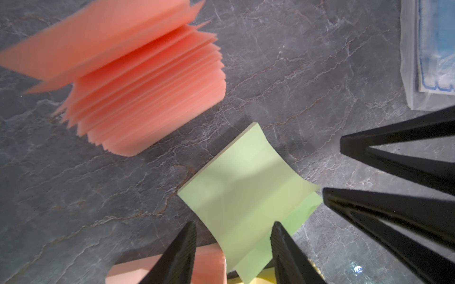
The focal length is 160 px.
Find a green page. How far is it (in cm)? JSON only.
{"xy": [247, 191], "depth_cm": 12.8}
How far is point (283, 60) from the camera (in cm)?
14.2
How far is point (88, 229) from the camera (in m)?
0.106
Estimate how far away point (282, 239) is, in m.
0.077
